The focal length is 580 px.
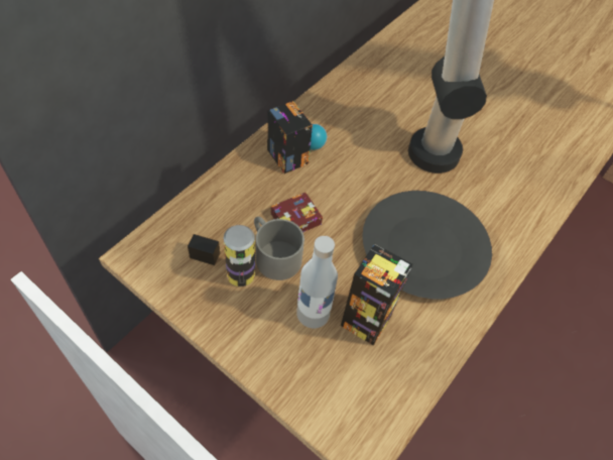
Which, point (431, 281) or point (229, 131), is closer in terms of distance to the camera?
point (431, 281)

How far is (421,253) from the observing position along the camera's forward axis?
1151 millimetres

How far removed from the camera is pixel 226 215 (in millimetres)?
1177

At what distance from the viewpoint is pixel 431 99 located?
140.6 cm

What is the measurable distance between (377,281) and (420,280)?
243 mm

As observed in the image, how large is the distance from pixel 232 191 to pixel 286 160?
0.130 metres

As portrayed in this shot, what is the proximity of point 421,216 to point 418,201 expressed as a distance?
32 millimetres

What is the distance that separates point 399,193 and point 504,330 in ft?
3.283

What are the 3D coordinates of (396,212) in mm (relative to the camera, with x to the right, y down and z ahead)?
(183, -36, 1196)

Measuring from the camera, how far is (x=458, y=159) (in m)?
1.260

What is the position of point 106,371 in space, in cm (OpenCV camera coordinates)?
(-30.4, 21.5, 87.8)

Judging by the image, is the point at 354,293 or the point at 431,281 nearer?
the point at 354,293

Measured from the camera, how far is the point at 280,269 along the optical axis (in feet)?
3.506

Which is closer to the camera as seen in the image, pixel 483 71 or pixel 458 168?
pixel 458 168

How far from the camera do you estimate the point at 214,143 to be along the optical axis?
5.418ft

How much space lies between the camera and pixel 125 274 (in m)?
1.086

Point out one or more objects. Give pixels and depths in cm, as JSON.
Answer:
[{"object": "block", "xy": [204, 249], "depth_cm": 107.7}, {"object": "plate", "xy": [432, 242], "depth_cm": 116.7}, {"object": "can", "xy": [240, 254], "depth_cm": 99.1}, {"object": "box", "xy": [298, 212], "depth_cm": 115.7}]

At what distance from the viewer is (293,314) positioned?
1.064 metres
